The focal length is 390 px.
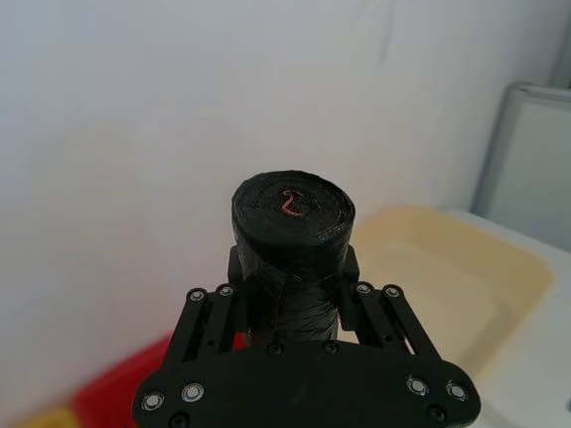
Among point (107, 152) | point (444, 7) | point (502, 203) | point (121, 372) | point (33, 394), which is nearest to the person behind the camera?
point (107, 152)

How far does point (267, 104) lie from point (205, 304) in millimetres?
248

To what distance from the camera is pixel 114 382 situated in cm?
36.1

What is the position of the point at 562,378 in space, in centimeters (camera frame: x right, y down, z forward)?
(31.6, 18.8, 44.1)

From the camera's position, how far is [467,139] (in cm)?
61.8

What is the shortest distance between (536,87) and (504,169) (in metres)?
0.158

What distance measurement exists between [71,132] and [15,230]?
7.7cm

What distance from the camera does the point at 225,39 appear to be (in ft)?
1.011

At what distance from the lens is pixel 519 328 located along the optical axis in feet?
1.608

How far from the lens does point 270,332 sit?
0.153m

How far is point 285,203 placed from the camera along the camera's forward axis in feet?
0.477

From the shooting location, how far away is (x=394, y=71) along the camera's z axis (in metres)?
0.448

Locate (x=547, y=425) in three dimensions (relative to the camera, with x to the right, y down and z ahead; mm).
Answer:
(268, 216, 395)

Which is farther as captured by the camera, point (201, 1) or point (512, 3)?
point (512, 3)

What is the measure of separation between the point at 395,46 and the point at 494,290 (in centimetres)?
35.9

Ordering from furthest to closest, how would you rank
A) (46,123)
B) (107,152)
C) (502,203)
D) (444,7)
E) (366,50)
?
(502,203) > (444,7) > (366,50) > (107,152) > (46,123)

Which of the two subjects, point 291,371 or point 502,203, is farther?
point 502,203

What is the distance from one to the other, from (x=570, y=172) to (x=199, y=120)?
76.0cm

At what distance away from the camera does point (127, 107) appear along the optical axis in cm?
28.2

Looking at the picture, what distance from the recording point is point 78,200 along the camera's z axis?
11.21 inches

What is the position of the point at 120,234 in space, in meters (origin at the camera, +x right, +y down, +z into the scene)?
(-0.133, 0.017, 0.315)

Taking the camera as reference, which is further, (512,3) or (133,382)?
(512,3)

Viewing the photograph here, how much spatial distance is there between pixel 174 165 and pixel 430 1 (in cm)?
34.8
